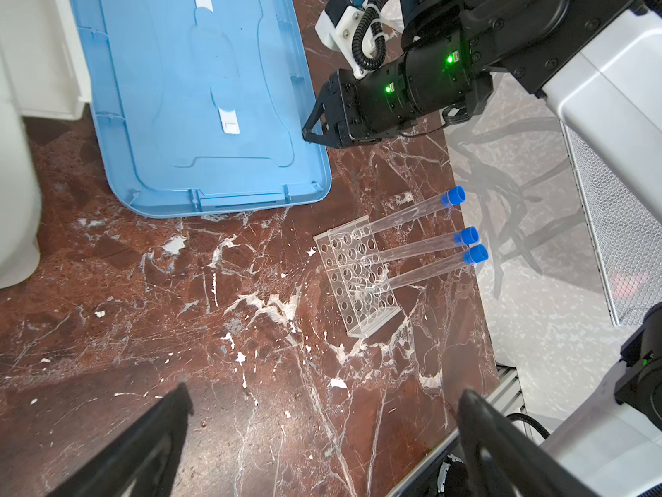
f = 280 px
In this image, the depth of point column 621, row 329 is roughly 0.501 m.
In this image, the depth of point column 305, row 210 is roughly 0.364 m.
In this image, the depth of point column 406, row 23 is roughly 0.239 m.
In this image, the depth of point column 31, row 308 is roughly 0.199 m.
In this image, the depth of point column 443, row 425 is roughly 0.460 m.
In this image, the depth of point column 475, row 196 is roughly 0.661 m.
